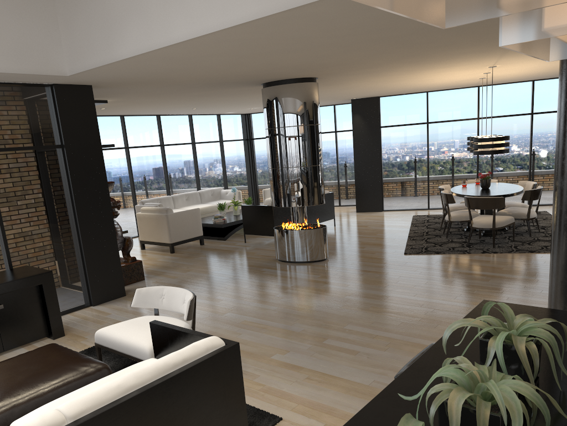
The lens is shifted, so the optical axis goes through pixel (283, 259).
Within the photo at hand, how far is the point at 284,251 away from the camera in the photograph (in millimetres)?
7749

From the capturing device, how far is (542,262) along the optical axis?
6.63 metres

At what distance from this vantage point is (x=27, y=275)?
5.02 meters

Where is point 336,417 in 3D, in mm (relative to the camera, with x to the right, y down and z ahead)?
(366, 1081, 3348)

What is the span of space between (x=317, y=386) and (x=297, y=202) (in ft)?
13.4

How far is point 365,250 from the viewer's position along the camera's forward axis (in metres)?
8.15

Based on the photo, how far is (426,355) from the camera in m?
1.77

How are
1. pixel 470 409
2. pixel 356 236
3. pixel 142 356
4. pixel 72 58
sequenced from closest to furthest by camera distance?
1. pixel 470 409
2. pixel 142 356
3. pixel 72 58
4. pixel 356 236

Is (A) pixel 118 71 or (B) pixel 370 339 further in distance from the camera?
(A) pixel 118 71

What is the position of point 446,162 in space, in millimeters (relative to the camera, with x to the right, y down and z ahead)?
(3831, -2299, 11523)

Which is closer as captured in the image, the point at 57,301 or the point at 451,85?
the point at 57,301

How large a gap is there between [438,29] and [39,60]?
395 centimetres

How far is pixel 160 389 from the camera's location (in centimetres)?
243

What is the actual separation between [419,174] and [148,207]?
6.41 m

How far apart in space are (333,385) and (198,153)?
998 cm

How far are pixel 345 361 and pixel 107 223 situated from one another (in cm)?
382

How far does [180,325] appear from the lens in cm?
412

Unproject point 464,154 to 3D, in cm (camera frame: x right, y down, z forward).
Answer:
(421, -245, 1136)

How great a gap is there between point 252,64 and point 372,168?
22.8 ft

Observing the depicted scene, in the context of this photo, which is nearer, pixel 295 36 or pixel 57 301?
pixel 295 36

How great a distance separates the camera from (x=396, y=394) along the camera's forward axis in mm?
1517

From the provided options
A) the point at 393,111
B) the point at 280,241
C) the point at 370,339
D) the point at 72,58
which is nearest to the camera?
the point at 370,339

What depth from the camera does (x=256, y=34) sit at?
158 inches
